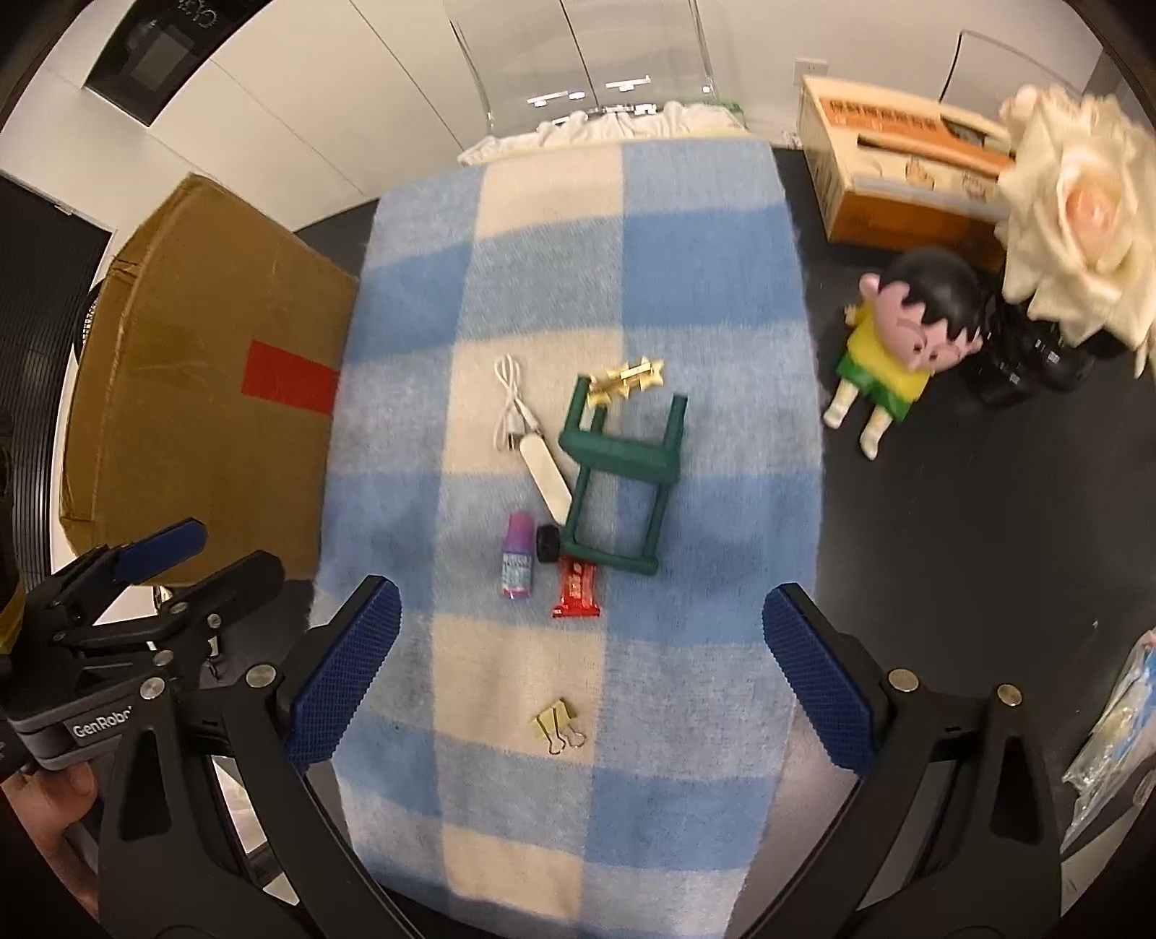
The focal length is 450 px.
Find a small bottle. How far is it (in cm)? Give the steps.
Location: (519, 533)
Edges: (515, 599), (520, 513)
Apparent size = √((520 − 515)² + (599 − 513)²) = 86 px
Physical size ≈ 5.7 cm
Depth = focal length × physical size ÷ apparent size = 450 × 5.7 ÷ 86 = 29.8 cm
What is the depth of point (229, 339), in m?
0.24
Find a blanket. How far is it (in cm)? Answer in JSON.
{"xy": [584, 258], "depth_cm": 31.4}
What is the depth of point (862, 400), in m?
0.25
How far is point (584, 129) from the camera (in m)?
0.67
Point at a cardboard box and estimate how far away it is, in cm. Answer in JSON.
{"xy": [206, 383], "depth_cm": 22.5}
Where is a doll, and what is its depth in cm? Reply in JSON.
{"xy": [917, 318], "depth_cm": 16.8}
